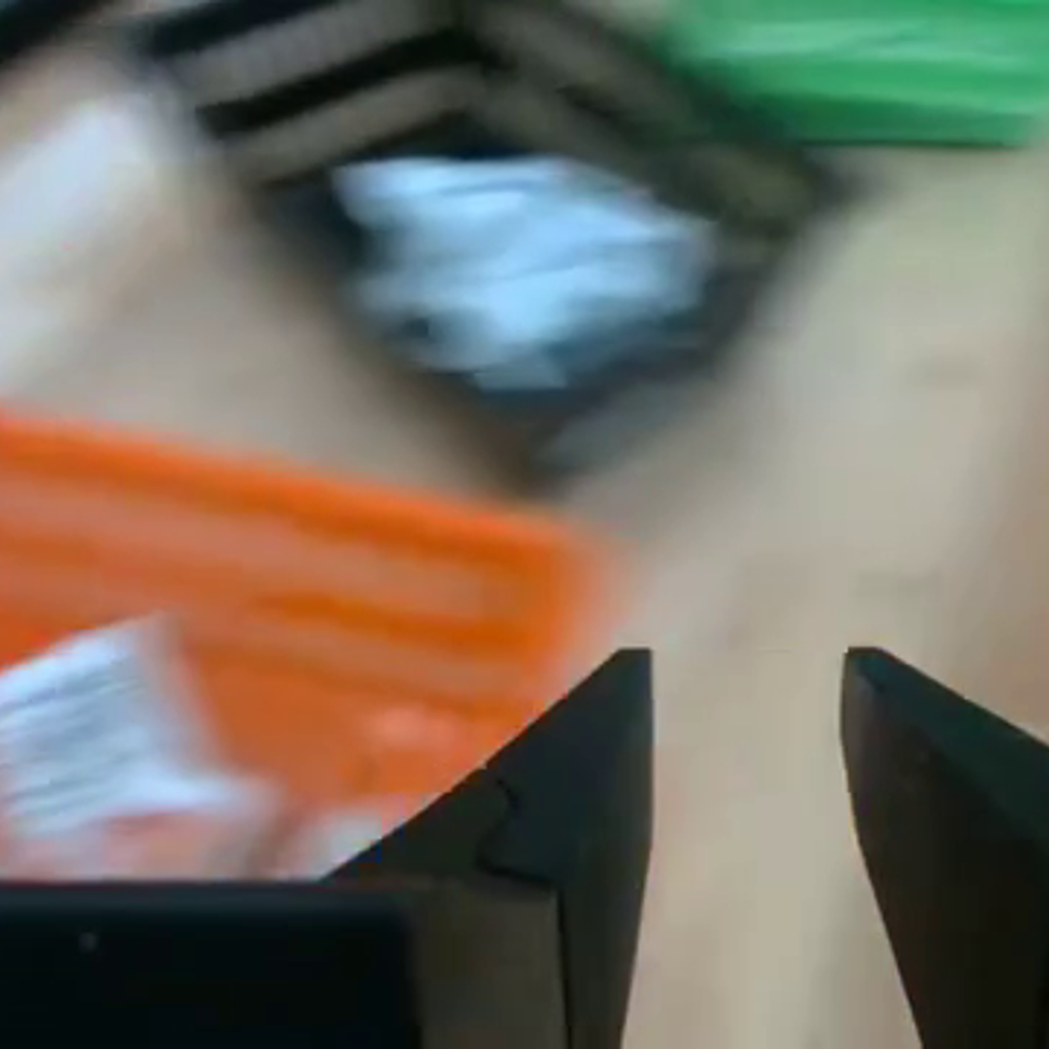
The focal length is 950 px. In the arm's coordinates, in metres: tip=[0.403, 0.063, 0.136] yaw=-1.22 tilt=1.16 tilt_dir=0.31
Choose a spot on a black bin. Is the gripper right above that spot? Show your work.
Black bin: pixel (321, 85)
Where the gripper would land: (679, 981)
Offset right in the picture ~ -0.108 m
Offset up in the picture ~ 0.212 m
Picture right, in the arm's axes = (cos(yaw), sin(yaw)) = (cos(-1.22), sin(-1.22)) = (0.344, -0.939)
Picture up, in the arm's axes = (-sin(yaw), cos(yaw)) = (0.939, 0.344)
Move = offset right * picture right + offset up * picture up = -0.108 * (0.344, -0.939) + 0.212 * (0.939, 0.344) = (0.162, 0.174) m
New position = tip + move = (0.403, 0.063) + (0.162, 0.174) = (0.565, 0.237) m
Length of the move = sqrt(0.162**2 + 0.174**2) = 0.238 m
Lined up (within 0.02 m)? 0.238 >= 0.02, so no
